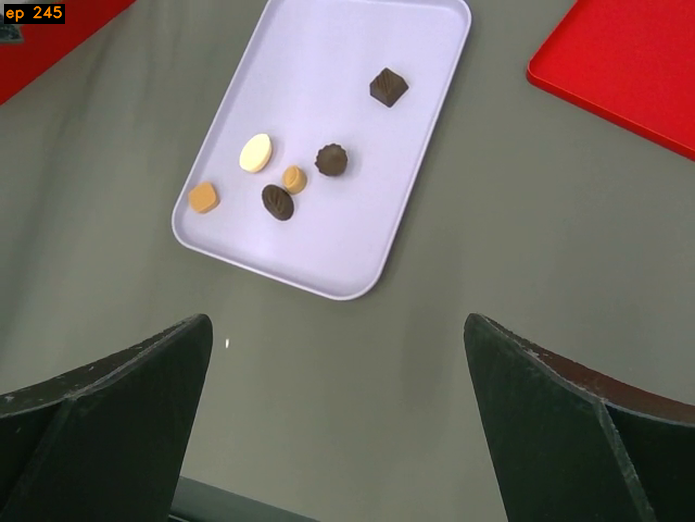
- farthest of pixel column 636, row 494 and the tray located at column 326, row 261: tray located at column 326, row 261
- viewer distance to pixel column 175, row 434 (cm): 11.6
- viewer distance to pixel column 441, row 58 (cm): 39.2
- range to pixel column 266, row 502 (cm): 34.1
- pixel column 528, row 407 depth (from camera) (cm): 9.8
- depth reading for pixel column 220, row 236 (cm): 41.1
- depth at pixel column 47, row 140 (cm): 51.4
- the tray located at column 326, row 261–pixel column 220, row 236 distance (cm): 11.2
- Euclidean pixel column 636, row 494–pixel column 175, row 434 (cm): 10.6
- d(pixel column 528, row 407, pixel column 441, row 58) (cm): 37.2
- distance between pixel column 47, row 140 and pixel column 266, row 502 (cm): 48.9
